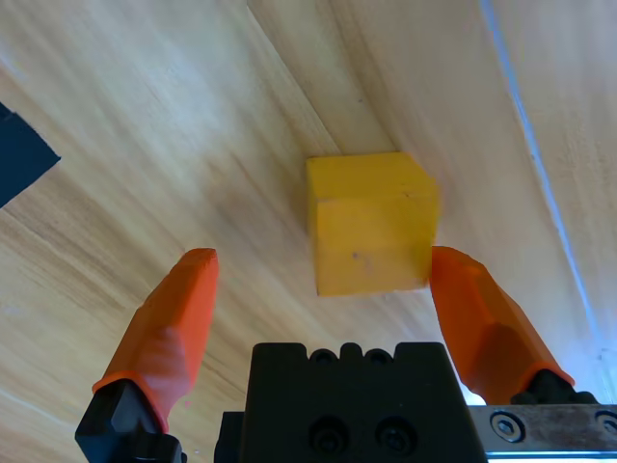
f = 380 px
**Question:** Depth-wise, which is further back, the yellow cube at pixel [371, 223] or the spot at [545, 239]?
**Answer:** The spot at [545, 239].

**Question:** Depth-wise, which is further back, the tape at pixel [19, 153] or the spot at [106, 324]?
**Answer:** The spot at [106, 324].

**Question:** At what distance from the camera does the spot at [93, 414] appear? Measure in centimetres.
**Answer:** 7.7 cm.

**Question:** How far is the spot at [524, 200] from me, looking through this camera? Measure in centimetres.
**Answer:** 16.7 cm.

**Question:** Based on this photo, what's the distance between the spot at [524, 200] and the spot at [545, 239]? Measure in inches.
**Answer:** 1.1 in.

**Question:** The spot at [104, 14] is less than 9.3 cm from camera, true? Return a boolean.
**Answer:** False

